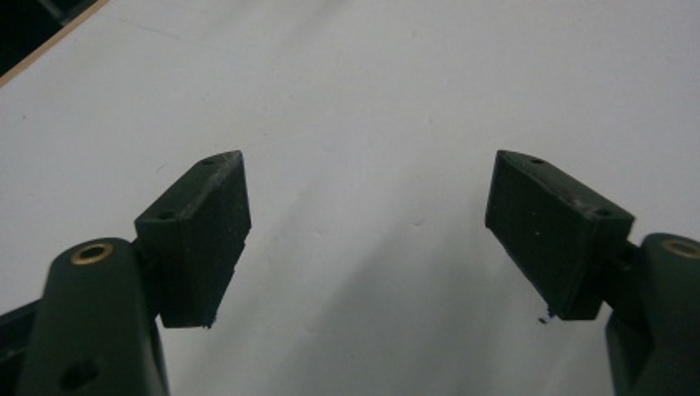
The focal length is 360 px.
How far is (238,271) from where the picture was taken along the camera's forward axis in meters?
0.139

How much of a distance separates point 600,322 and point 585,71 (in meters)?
0.097

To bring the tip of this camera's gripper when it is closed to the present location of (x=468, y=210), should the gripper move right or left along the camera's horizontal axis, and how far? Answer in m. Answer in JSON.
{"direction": "right", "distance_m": 0.036}

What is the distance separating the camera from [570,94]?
0.136 meters

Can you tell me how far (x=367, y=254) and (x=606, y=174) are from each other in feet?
0.274

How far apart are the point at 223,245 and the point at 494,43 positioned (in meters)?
0.146

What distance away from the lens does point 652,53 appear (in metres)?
0.135

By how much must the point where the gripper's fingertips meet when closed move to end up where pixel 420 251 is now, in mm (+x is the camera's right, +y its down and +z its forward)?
(19, 23, 14)

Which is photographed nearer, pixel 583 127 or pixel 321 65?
pixel 583 127

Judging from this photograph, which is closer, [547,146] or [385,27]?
[547,146]

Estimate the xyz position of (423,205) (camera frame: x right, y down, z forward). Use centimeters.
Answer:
(2.7, 0.3, 13.0)

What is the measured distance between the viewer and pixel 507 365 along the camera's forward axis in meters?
0.097

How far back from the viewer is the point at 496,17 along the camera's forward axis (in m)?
0.171

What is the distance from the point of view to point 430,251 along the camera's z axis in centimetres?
12.0

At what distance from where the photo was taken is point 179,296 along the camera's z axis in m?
0.077

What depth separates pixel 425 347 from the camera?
10.6cm

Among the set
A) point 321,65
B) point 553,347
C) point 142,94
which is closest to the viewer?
point 553,347

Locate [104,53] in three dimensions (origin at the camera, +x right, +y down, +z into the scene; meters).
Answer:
(-0.196, -0.116, 0.284)

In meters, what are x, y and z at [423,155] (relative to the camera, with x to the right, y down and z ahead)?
(0.029, -0.017, 0.141)

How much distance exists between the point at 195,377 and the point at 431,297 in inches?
3.31

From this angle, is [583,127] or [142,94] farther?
[142,94]

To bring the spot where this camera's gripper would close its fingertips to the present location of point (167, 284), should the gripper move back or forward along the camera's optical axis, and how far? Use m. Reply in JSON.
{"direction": "back", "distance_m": 0.032}

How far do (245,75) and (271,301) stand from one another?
0.139m

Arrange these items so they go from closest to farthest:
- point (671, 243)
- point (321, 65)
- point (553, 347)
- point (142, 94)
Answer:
point (671, 243), point (553, 347), point (321, 65), point (142, 94)

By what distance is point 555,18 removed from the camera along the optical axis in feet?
0.522

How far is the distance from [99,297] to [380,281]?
0.080 metres

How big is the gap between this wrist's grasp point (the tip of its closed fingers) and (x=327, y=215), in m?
0.037
